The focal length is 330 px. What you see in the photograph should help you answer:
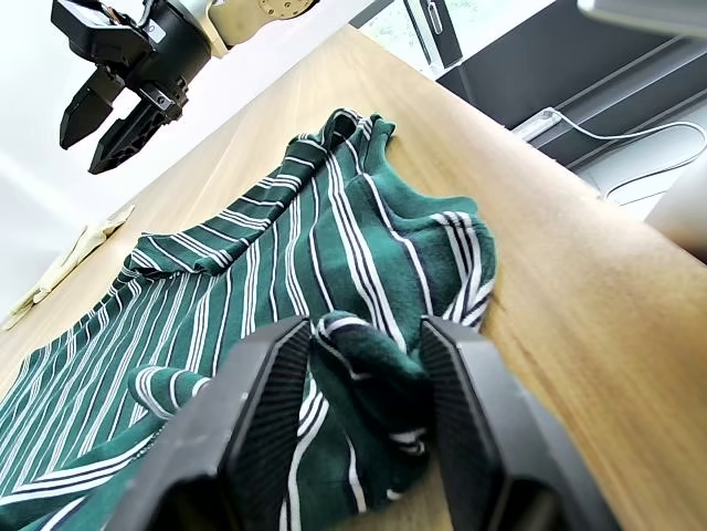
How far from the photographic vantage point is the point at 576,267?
10.1 centimetres

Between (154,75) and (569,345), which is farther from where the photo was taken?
(154,75)

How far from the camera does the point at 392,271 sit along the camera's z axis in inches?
5.07

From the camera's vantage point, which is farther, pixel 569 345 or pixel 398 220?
pixel 398 220

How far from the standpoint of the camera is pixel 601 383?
0.08 metres

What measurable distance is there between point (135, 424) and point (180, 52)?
293 millimetres

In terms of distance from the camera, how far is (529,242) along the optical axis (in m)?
0.12

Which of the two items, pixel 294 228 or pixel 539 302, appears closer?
pixel 539 302

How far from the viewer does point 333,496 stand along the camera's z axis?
9.5 centimetres

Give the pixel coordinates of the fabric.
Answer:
[370, 371]

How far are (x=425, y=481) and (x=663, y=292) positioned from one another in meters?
0.08

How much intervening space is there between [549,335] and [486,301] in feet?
0.07

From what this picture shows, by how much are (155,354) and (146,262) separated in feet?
0.39

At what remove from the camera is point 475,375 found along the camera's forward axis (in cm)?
6.3

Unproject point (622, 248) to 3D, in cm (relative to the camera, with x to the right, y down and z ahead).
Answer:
(7.5, -1.1, 9.7)

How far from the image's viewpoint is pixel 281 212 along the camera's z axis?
253 millimetres

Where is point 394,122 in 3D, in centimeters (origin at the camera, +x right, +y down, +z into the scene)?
(2.3, -11.5, 23.7)

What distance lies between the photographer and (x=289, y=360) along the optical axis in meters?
0.08
